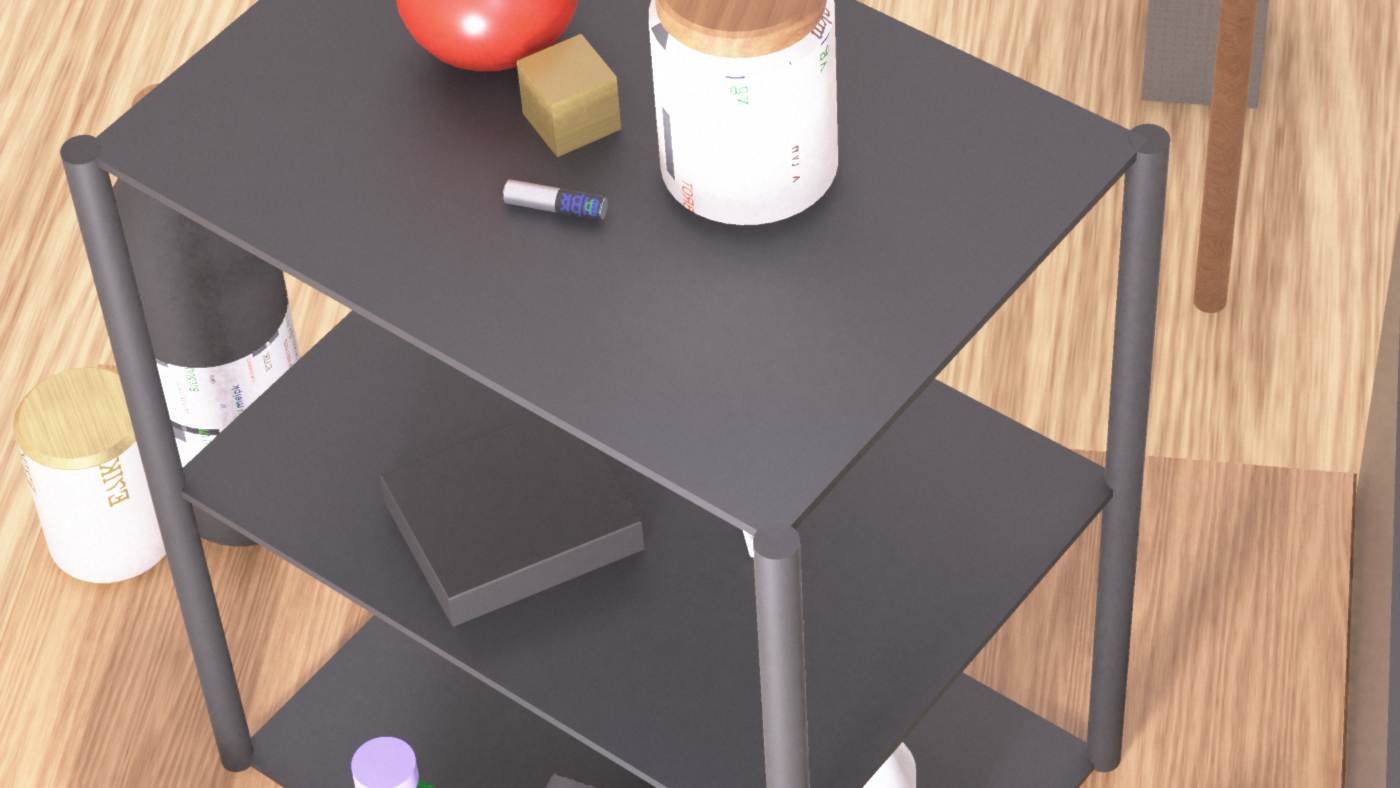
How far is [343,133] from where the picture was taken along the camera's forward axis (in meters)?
1.522

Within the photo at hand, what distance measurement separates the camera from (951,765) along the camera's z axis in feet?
6.057

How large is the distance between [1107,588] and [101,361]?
140.0cm

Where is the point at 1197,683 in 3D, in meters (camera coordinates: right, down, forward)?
(0.271, 0.158, 1.881)

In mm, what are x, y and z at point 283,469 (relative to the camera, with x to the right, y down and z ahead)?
(-205, 37, 1700)

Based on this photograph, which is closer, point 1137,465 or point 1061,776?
point 1137,465

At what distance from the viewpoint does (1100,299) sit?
2919mm

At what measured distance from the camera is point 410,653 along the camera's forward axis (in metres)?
1.912

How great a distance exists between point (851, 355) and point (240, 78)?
322mm

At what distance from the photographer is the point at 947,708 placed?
187.1cm

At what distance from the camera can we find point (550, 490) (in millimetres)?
1655

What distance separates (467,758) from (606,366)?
493 mm

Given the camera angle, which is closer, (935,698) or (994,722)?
(935,698)

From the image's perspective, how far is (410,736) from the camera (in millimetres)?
1875

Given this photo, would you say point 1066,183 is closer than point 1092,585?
Yes

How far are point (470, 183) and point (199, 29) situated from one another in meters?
1.747

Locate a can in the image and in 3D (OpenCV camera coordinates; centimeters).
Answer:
(88, 476), at (-33.4, 4.5, 188.5)

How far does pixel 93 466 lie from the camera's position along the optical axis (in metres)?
1.880

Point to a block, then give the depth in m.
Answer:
(569, 95), 1.485 m
